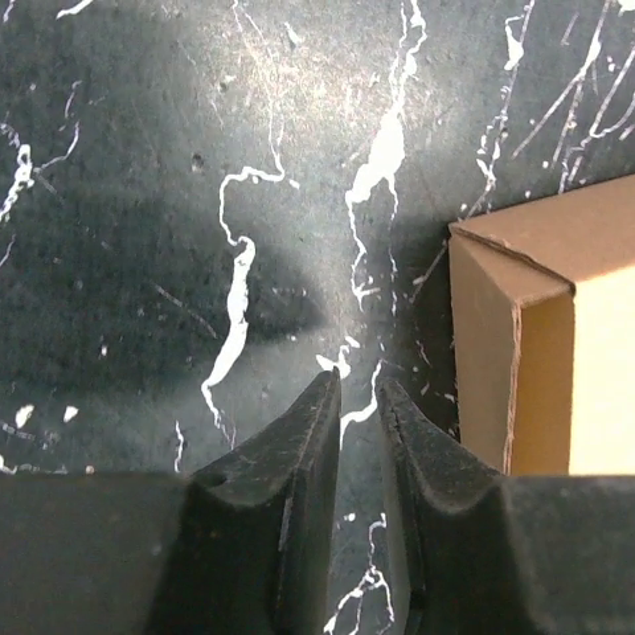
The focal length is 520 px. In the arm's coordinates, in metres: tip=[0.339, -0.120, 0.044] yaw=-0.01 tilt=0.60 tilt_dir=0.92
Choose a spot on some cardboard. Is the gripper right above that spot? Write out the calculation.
Cardboard: at (625, 307)
Going straight down, the gripper lands at: (326, 346)
Error right in the picture ~ 0.058 m
Error up in the picture ~ 0.030 m
Picture right, in the arm's axes = (cos(yaw), sin(yaw)) = (cos(-0.01), sin(-0.01)) = (1.000, -0.010)
Picture up, in the arm's axes = (-sin(yaw), cos(yaw)) = (0.010, 1.000)
Move = error right * picture right + error up * picture up = 0.058 * (1.000, -0.010) + 0.030 * (0.010, 1.000) = (0.058, 0.029) m
Target = tip + move = (0.339, -0.120) + (0.058, 0.029) = (0.397, -0.091) m
Length of the move = sqrt(0.058**2 + 0.029**2) = 0.065 m
Lined up (within 0.02 m)? 0.065 >= 0.02, so no
